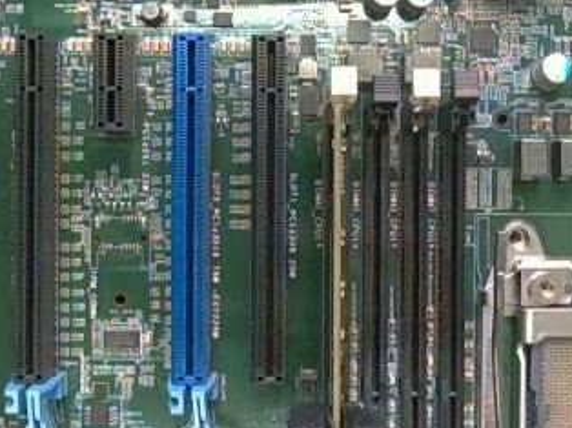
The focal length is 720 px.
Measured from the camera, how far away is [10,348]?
193 mm

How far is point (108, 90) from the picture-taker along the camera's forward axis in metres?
0.181

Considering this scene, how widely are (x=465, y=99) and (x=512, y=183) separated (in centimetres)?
3.3

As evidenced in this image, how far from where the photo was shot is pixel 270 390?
195 millimetres

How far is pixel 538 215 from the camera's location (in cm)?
19.4

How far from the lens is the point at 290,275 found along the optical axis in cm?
19.4

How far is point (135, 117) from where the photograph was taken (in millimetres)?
191

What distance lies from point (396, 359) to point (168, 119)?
8.8 cm

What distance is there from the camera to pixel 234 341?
194 mm

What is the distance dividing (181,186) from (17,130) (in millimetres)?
45

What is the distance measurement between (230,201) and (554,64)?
9.2 centimetres

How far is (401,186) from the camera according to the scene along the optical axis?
0.192 meters

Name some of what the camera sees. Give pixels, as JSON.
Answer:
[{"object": "ram", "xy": [339, 319]}]

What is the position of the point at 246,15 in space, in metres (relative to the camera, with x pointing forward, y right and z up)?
(0.191, -0.011, 0.054)

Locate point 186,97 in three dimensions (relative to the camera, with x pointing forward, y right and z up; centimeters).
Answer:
(18.3, -2.5, 3.0)
